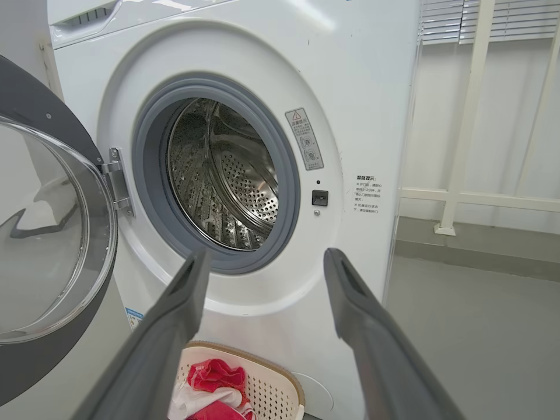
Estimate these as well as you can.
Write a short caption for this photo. Gripper facing a front-loading washing machine
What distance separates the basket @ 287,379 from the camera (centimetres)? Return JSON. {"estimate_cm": 49.2}
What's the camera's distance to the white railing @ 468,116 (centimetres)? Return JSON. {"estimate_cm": 107.3}
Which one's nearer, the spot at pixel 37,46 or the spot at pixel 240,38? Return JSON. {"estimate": "spot at pixel 240,38"}
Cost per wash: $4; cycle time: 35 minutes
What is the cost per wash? $4
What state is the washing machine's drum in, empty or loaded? The drum looks empty.
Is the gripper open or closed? Open
